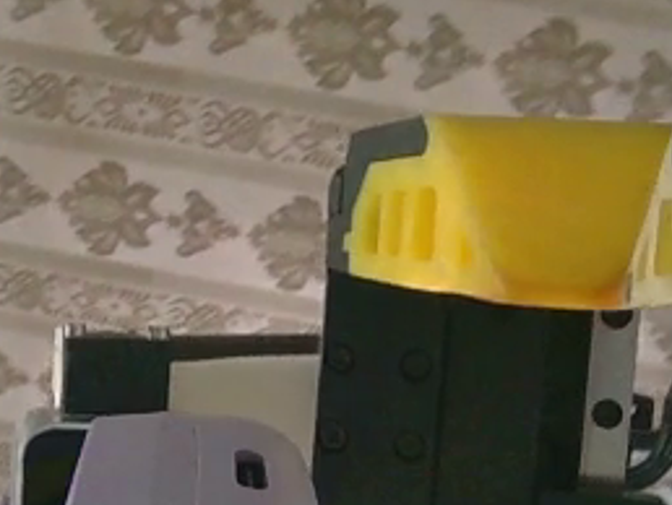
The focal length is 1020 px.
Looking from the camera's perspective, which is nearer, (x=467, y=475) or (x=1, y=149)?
(x=467, y=475)

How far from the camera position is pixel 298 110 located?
0.686m

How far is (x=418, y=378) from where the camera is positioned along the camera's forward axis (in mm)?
200

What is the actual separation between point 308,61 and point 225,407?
0.489 meters

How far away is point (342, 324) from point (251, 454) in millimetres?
98

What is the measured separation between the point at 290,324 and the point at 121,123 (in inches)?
7.23

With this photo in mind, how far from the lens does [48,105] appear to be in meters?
0.681

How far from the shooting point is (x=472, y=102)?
27.05 inches

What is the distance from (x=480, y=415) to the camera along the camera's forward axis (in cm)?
20.0

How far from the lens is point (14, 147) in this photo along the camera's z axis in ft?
2.255

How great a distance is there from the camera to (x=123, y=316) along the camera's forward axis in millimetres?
723

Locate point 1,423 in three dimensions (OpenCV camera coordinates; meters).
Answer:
(-0.255, 0.130, 0.745)

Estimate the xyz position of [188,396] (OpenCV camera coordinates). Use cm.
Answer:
(-3.1, 3.1, 21.3)

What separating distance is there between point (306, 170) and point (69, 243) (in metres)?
0.175

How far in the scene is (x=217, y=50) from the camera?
2.212 ft

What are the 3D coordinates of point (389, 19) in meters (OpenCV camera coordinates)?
(0.032, -0.148, 0.671)

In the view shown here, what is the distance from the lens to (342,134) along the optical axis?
69.1 cm

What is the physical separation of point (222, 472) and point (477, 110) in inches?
23.93

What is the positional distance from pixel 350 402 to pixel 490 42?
0.510m
